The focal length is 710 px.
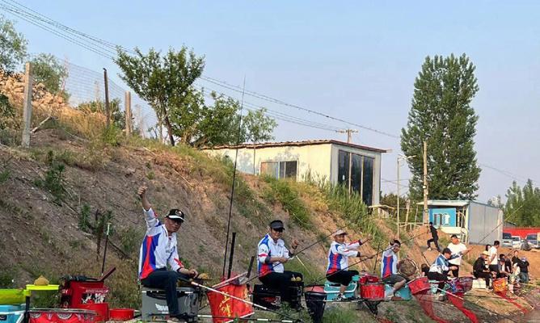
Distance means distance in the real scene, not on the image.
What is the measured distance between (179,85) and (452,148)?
112ft

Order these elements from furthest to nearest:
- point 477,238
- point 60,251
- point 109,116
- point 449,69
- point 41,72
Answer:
point 449,69
point 477,238
point 41,72
point 109,116
point 60,251

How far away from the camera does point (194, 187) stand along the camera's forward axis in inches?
791

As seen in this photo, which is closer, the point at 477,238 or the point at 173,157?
the point at 173,157

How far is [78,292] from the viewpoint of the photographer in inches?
348

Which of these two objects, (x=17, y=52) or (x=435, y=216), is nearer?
(x=17, y=52)

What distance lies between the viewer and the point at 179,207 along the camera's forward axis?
1858 centimetres

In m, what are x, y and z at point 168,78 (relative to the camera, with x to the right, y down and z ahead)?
(-3.74, -3.06, 26.30)

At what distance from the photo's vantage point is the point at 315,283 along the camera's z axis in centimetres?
1359

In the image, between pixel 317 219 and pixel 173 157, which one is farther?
pixel 317 219

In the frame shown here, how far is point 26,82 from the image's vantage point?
1534 centimetres

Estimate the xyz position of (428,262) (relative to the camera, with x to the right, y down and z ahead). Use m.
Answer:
(6.30, 4.01, 28.41)

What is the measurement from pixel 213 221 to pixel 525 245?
33.4 metres

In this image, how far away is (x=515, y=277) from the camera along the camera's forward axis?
83.9 ft

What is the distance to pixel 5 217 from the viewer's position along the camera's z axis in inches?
473

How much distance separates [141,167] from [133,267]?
20.2 feet

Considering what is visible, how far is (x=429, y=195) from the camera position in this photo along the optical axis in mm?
56344

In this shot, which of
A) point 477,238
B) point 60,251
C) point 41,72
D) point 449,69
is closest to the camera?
point 60,251

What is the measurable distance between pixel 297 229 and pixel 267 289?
41.7 ft

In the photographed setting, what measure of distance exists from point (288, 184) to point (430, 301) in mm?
9829

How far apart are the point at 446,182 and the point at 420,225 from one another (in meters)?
17.1

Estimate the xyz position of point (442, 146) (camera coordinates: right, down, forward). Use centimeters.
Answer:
(1357, -118, 5606)

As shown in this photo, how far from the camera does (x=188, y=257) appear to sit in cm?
1606
